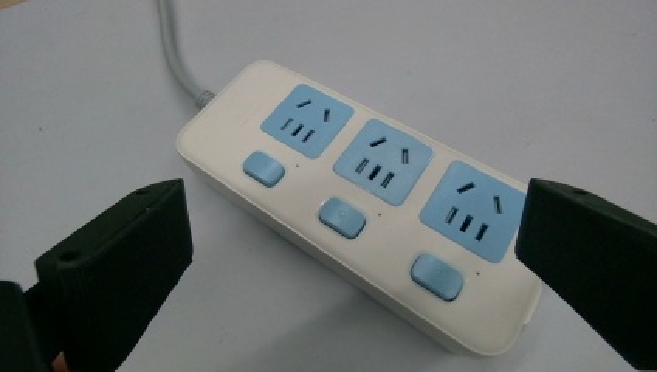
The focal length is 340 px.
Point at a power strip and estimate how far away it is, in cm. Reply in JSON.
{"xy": [392, 208], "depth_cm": 13.7}
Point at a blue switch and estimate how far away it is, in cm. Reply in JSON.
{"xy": [434, 275], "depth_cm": 12.2}
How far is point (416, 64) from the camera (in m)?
0.212
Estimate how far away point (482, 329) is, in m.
0.116
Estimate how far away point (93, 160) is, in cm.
19.5
